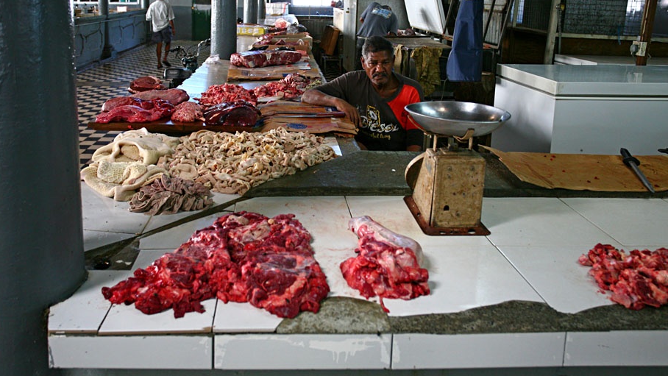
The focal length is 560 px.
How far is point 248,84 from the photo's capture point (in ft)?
19.9

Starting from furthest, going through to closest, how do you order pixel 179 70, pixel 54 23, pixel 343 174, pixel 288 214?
1. pixel 179 70
2. pixel 343 174
3. pixel 288 214
4. pixel 54 23

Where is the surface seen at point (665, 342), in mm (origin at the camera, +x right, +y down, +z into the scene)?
(1108, 517, 1864)

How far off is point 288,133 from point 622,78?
2303 mm

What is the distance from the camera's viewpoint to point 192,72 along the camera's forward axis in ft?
23.7

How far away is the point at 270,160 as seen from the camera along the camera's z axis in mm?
3082

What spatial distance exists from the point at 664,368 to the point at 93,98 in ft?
30.0

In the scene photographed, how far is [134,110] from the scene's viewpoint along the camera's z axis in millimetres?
4032

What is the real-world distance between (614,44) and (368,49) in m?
4.28

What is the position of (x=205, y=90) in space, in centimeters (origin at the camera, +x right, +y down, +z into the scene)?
(-128, -97, 552)

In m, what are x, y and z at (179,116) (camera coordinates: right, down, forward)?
(-1.11, -0.51, 3.99)

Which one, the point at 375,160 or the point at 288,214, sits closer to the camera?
the point at 288,214

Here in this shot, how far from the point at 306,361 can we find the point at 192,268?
55cm

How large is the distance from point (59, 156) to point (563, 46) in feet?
21.2

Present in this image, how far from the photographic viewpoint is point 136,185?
2810 millimetres

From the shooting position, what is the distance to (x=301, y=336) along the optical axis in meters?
1.76

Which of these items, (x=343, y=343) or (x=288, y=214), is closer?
(x=343, y=343)

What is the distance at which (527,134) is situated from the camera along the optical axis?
400 cm

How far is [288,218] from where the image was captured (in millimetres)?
2502

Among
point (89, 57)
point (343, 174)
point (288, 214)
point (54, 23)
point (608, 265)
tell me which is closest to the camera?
point (54, 23)

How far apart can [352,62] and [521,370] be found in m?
10.5

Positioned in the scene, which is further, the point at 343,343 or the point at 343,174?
the point at 343,174

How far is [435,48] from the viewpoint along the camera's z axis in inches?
314
